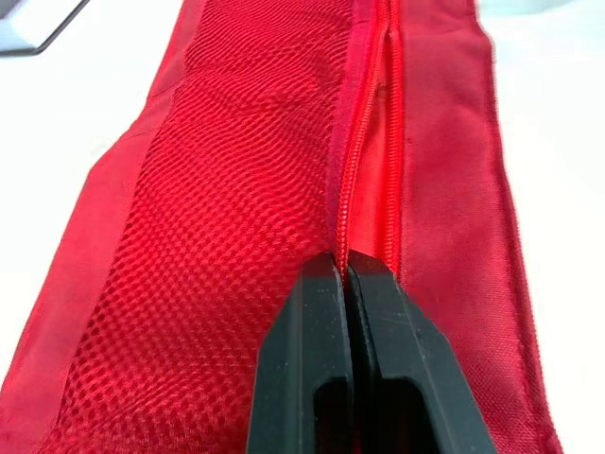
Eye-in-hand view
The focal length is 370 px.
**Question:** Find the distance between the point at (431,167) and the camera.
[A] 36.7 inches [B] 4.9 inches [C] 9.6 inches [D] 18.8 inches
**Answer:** [B]

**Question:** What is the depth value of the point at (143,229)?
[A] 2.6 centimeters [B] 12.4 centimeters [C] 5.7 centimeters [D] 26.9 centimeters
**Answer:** [B]

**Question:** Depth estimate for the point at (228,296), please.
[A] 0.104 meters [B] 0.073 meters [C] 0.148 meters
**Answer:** [A]

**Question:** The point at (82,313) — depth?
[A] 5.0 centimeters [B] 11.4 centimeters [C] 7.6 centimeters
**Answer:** [B]

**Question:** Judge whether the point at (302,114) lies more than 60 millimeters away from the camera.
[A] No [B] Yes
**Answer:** [B]

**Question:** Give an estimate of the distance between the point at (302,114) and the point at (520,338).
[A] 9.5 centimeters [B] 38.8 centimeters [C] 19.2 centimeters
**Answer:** [A]

